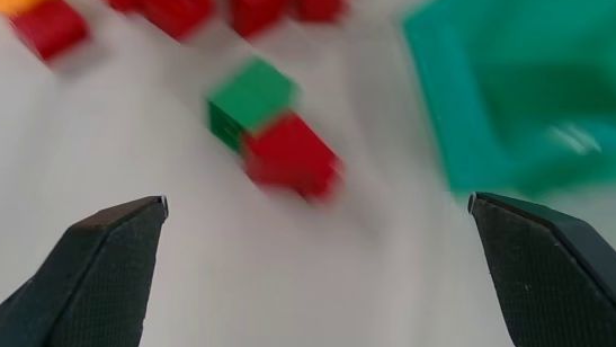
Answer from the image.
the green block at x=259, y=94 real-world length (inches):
2
